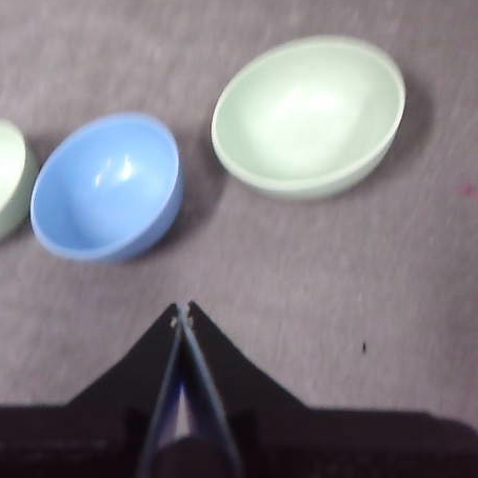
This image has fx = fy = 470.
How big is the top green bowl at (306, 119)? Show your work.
Actual size ~ 13.1 cm
Opposite edges: (214, 116), (400, 116)
Size in the image = 400 - 214 = 186 px
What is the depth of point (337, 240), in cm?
34.7
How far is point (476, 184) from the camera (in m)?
0.328
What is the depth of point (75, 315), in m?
0.402
